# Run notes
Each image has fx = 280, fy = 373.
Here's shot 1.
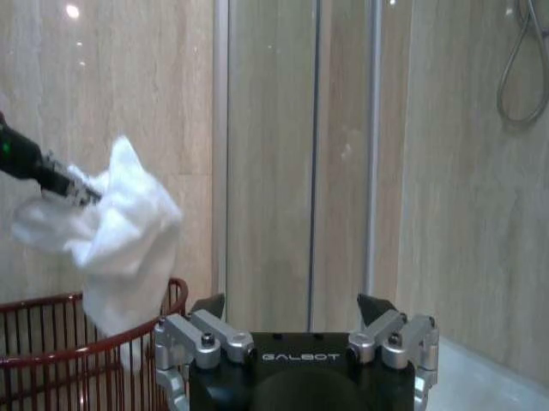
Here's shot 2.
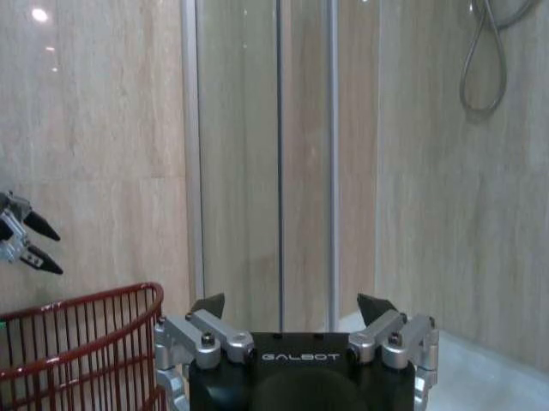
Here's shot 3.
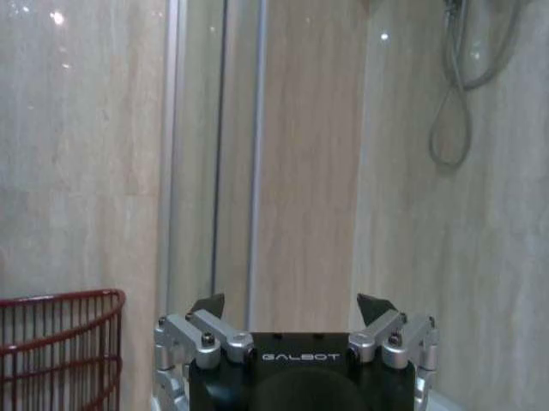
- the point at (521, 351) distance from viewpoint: 748 mm.
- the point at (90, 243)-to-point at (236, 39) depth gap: 166 mm.
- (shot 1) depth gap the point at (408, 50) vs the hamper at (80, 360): 672 mm.
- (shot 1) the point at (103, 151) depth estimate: 625 mm.
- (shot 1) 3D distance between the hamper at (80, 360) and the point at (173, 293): 249 mm.
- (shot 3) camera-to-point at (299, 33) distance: 1038 mm.
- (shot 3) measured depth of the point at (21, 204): 669 mm.
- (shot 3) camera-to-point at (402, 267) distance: 1032 mm.
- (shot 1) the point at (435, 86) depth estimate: 1046 mm.
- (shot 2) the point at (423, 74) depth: 1024 mm.
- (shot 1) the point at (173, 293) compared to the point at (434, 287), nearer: The point at (173, 293).
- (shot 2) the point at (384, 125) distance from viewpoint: 1154 mm.
